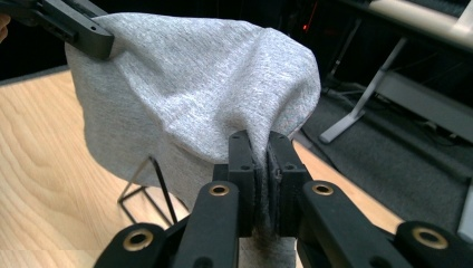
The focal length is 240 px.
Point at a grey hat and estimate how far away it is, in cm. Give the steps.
Pixel: (195, 84)
Edges: (183, 202), (196, 19)
Apparent span = sqrt((196 - 183)^2 + (202 - 19)^2) = 183 px
Real span: about 13.1 cm
Depth = focal length * real span / apparent span = 240 * 13.1 / 183 = 17.2 cm
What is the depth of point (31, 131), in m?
0.374
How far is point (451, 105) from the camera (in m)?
1.215
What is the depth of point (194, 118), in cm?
15.2
